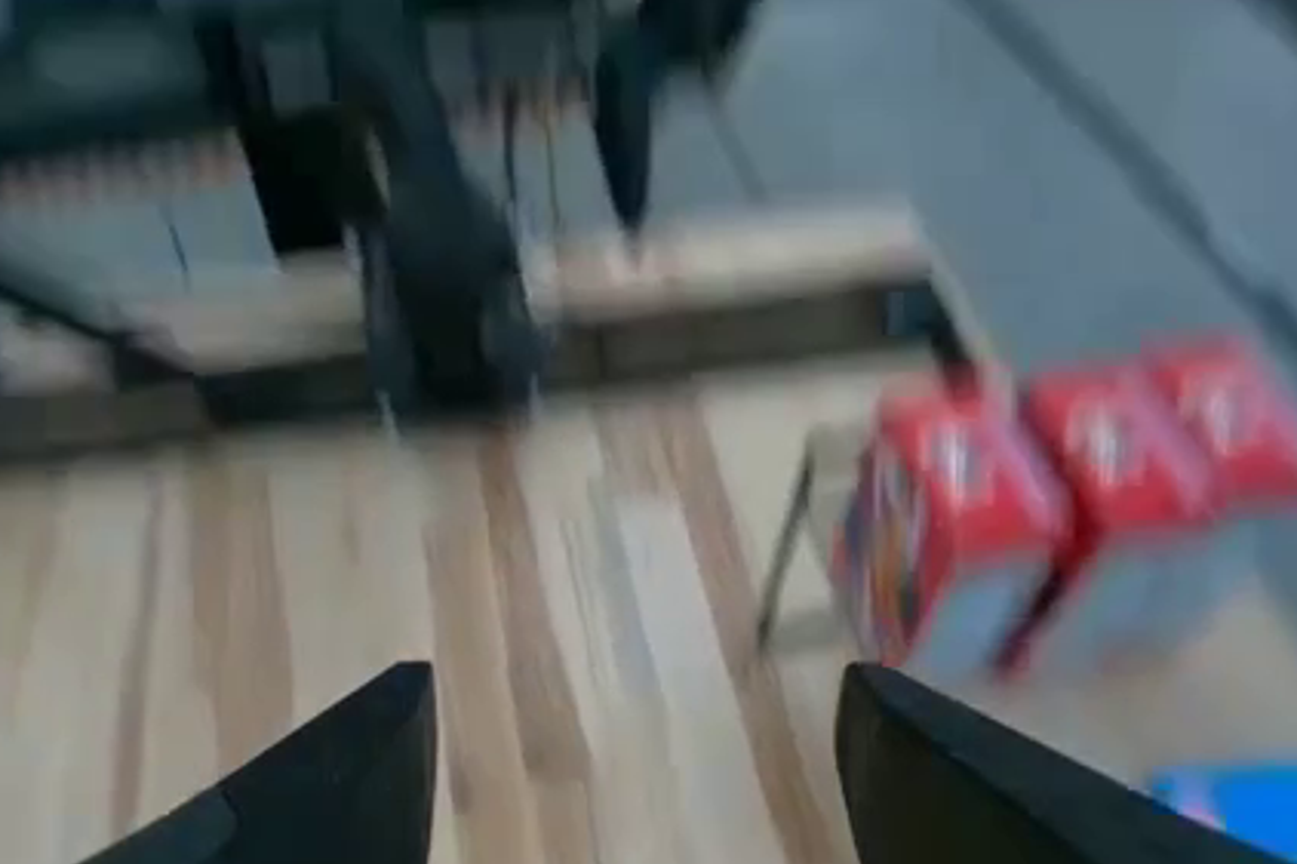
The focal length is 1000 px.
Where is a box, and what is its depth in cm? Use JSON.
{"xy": [945, 548], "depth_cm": 35.2}
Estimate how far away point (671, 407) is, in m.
0.74
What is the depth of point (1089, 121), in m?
2.44
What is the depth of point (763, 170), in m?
2.35
